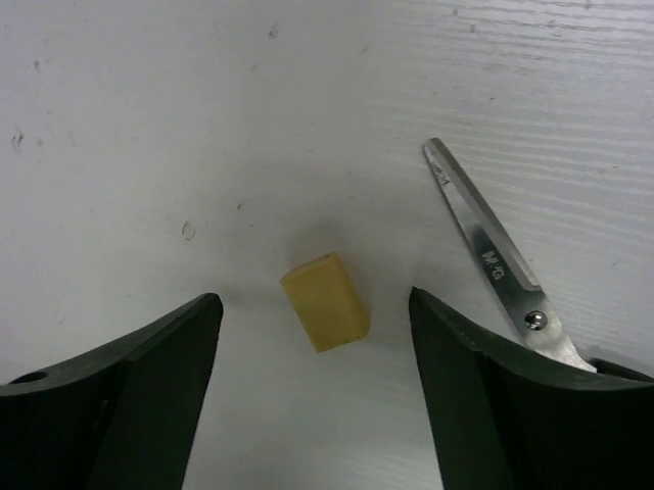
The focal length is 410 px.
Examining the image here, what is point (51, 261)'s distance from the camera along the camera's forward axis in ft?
0.625

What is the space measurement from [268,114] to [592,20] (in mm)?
103

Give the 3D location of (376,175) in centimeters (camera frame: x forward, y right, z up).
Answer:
(14.2, 1.7, 2.6)

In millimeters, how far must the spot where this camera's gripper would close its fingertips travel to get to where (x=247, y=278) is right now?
34

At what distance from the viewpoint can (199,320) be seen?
0.124 meters

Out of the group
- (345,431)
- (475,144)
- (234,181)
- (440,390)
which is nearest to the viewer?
(440,390)

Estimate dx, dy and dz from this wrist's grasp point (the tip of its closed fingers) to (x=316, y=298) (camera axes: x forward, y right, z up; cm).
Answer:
(-0.2, 0.1, 0.1)

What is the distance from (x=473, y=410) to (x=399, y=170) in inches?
3.24

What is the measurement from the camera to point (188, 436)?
11.5 cm

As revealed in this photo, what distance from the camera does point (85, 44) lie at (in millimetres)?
155

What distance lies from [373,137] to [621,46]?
0.246 ft

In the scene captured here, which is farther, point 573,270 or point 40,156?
point 40,156

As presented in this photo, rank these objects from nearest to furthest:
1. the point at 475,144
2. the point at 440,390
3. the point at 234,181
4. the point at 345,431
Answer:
the point at 440,390
the point at 475,144
the point at 234,181
the point at 345,431

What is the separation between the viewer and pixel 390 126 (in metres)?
0.136

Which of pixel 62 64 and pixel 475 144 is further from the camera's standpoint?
pixel 62 64

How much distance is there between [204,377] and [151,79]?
4.40 inches

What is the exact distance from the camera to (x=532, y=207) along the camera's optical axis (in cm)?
13.1

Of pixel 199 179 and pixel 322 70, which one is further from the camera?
pixel 199 179

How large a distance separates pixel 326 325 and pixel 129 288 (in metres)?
0.097

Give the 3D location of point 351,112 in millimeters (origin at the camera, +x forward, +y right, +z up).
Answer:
(138, 7, 46)

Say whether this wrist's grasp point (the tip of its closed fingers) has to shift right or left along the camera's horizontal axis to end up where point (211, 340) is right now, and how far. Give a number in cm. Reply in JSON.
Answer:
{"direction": "left", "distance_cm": 3.5}

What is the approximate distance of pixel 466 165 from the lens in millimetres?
133

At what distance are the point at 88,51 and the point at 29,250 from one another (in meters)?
0.100

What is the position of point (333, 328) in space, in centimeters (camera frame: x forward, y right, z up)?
(14.9, 0.2, -3.0)

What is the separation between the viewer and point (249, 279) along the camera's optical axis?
0.166m

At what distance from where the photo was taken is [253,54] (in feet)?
0.460

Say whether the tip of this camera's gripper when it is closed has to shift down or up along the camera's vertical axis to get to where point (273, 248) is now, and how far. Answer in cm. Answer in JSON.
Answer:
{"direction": "up", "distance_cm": 1.9}
